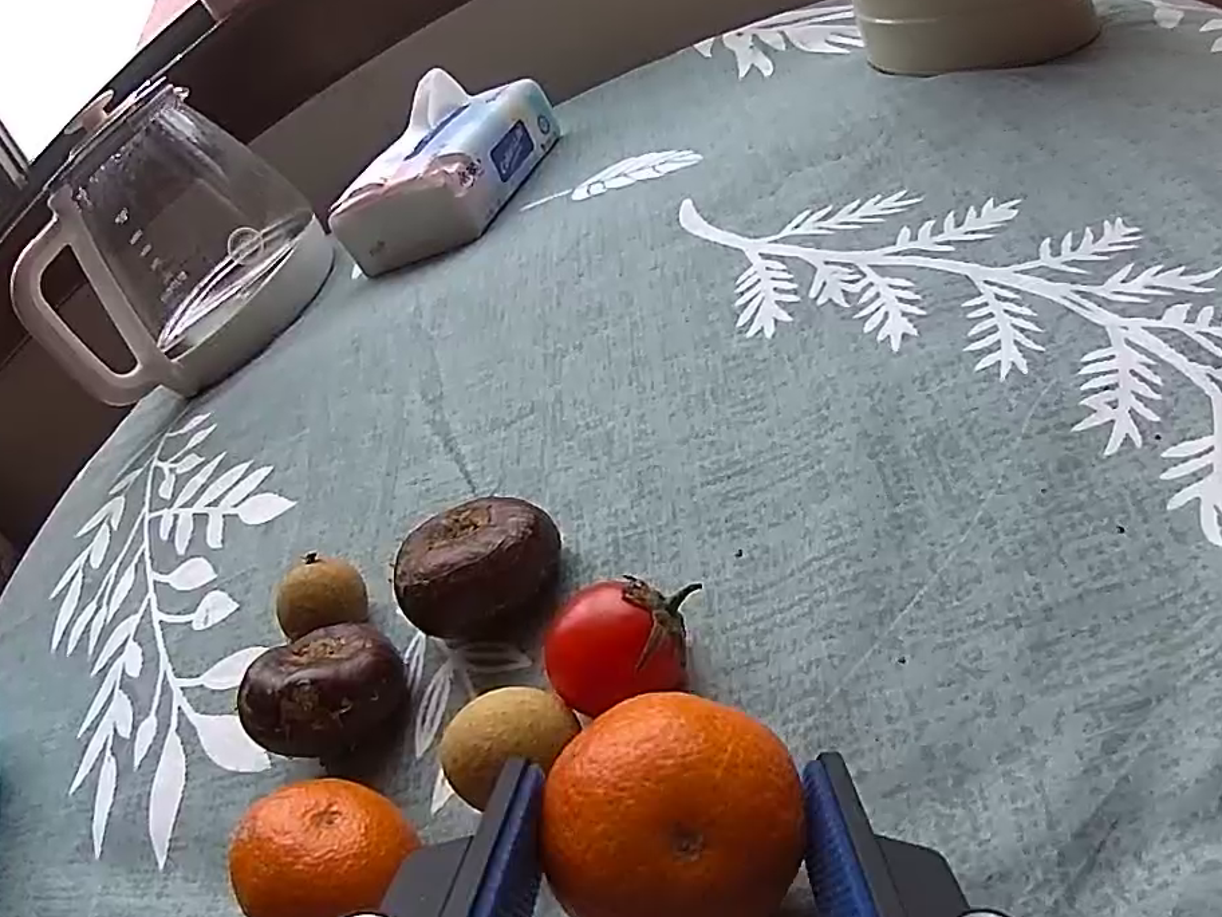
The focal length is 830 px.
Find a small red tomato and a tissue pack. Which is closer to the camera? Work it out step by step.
Small red tomato: pixel (617, 641), depth ≈ 15.5 cm
Tissue pack: pixel (430, 193), depth ≈ 38.3 cm
Compare the depths: 15.5 < 38.3
Answer: small red tomato
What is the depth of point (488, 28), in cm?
55.9
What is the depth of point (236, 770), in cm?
21.0
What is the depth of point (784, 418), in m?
0.20
